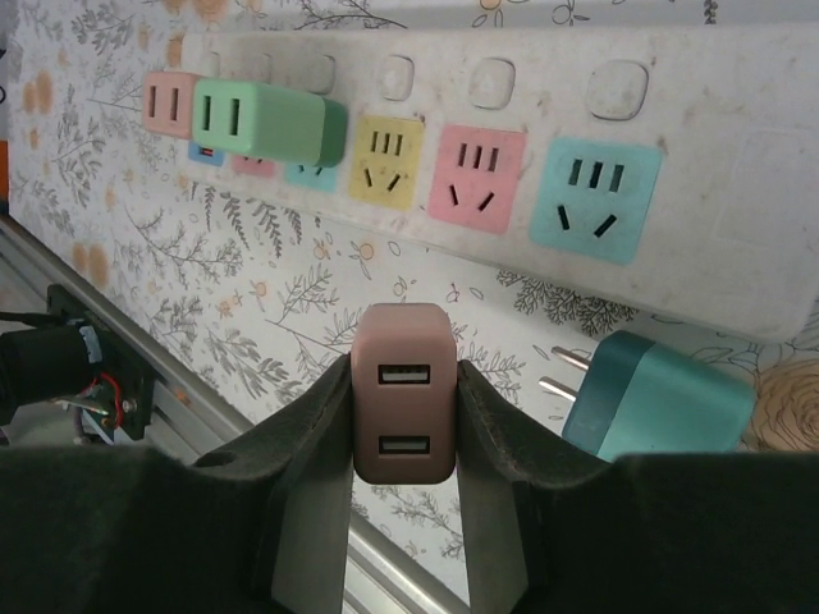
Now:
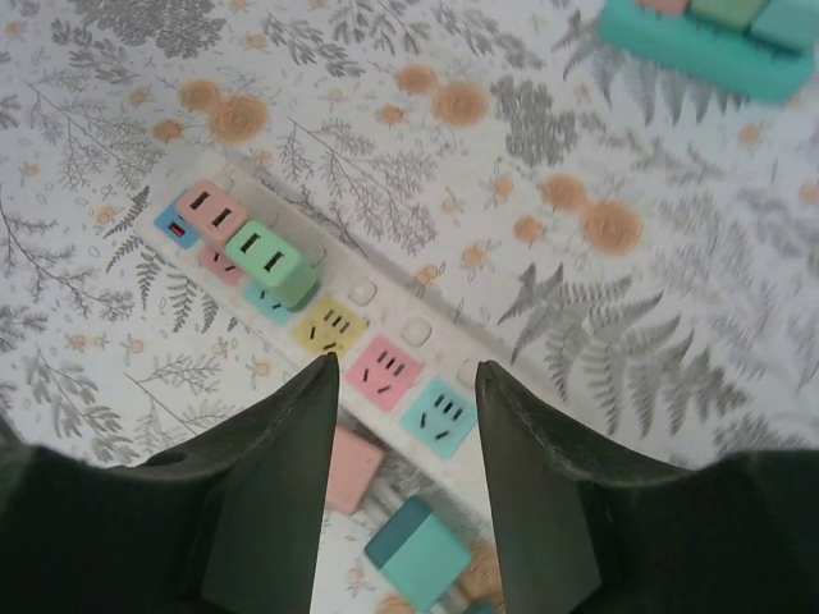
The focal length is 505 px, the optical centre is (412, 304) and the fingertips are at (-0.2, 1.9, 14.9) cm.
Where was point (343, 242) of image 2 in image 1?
[364, 28]
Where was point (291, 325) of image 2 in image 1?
[342, 183]
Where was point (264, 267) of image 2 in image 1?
[231, 134]
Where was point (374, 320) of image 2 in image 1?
[428, 109]
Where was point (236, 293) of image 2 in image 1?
[279, 183]
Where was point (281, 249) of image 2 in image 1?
[237, 97]
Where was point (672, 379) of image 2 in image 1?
out of view
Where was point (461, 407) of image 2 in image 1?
[619, 163]
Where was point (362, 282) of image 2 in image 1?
[389, 64]
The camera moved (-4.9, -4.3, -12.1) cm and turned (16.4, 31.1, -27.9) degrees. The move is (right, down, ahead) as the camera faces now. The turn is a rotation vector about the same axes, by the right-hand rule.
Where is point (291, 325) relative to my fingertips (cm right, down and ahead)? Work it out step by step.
Same point in image 1: (342, 183)
Lens distortion: small
Corrected for the turn = (342, 183) rotated by (-16.4, -31.1, 27.9) degrees = (74, 220)
Shift in x = 74 - 291 = -217 px
Pixels from centre = 74 - 412 = -338 px
Depth = (focal length * move right - pixels from centre * move ahead) / shift = (505 * (-4.9) - (-338) * (-12.1)) / (-217) = (-2474.5 - 4089.8) / (-217) = -6564.3 / (-217) = 30.3 cm
Right of the camera = (x - centre x) * depth / focal length = (291 - 412) * 30.3 / 505 = -7.3 cm
Down from the camera = (y - centre y) * depth / focal length = (325 - 304) * 30.3 / 505 = 1.3 cm
From the fingertips = (right, down, depth) - fingertips = (-7.3, 1.3, 30.3) - (-0.2, 1.9, 14.9) = (-7.1, -0.6, 15.4) cm
If I closed now, would that point be between the fingertips? no
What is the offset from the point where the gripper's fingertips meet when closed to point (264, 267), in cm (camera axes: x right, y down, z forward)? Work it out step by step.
Same point in image 1: (231, 134)
Lens distortion: small
Corrected for the turn = (231, 134) rotated by (-16.4, -31.1, 27.9) degrees = (-31, 91)
Shift in x = -31 - 264 = -295 px
Pixels from centre = -31 - 412 = -443 px
Depth = (focal length * move right - pixels from centre * move ahead) / shift = (505 * (-4.9) - (-443) * (-12.1)) / (-295) = (-2474.5 - 5360.3) / (-295) = -7834.8 / (-295) = 26.6 cm
Right of the camera = (x - centre x) * depth / focal length = (264 - 412) * 26.6 / 505 = -7.8 cm
Down from the camera = (y - centre y) * depth / focal length = (267 - 304) * 26.6 / 505 = -1.9 cm
From the fingertips = (right, down, depth) - fingertips = (-7.8, -1.9, 26.6) - (-0.2, 1.9, 14.9) = (-7.6, -3.8, 11.7) cm
If I closed now, would that point be between the fingertips? no
